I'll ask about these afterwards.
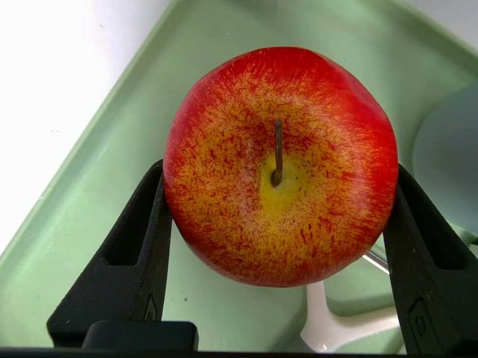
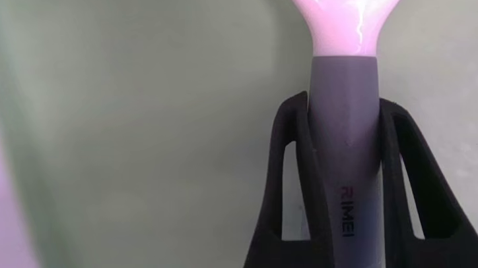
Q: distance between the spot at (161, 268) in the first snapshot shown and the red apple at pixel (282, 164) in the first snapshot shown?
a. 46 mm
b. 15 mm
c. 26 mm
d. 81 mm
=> a
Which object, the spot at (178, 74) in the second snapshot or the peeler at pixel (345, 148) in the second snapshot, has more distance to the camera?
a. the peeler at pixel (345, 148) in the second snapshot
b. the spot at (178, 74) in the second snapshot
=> b
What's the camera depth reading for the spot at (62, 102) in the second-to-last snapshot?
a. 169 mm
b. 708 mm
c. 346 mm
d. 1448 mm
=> a
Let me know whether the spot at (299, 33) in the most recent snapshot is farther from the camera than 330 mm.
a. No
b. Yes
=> a
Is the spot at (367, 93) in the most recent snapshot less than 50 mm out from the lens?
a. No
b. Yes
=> a
